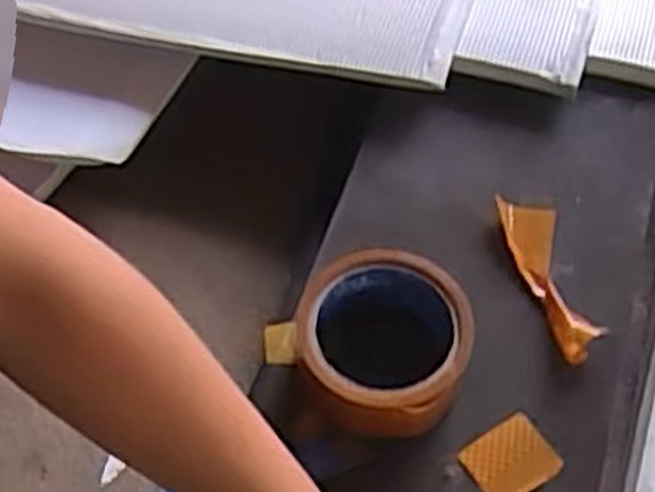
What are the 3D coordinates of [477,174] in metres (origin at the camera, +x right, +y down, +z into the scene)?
(0.096, -0.045, 0.613)

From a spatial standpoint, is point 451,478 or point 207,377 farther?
point 451,478

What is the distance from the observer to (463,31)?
0.650 metres

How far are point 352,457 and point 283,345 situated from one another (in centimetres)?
7.7

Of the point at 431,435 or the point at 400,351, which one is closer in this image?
the point at 431,435

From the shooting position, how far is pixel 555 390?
0.541 metres

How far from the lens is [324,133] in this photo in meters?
0.651

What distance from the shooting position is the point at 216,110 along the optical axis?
2.176ft

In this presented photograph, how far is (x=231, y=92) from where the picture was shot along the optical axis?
0.659 metres

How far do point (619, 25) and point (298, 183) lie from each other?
0.815ft

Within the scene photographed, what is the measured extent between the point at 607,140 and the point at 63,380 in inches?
15.37

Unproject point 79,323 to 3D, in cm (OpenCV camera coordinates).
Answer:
(-9.5, 2.9, 35.7)

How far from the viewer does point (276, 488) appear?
0.378 meters

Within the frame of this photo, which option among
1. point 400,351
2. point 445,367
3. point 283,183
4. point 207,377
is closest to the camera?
point 207,377

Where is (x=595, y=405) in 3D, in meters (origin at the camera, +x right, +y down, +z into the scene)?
(0.150, 0.089, 0.535)

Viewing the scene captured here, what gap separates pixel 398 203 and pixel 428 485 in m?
0.188

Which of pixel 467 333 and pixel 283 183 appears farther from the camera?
pixel 283 183

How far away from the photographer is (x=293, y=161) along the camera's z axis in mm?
660

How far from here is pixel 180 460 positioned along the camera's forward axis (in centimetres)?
37.3

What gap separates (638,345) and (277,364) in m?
0.241

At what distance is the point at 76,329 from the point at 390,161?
31.2 cm

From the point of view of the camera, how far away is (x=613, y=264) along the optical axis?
602 millimetres

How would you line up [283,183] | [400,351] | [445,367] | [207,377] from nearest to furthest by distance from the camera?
[207,377], [445,367], [400,351], [283,183]
